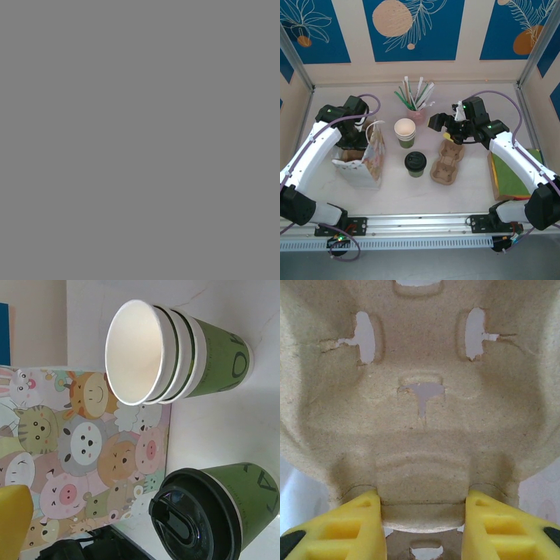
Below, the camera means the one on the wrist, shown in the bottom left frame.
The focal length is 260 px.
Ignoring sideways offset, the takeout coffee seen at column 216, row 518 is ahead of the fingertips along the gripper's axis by 6.8 centimeters.
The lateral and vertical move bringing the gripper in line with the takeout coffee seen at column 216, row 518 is 4.2 centimeters right and 9.1 centimeters down.
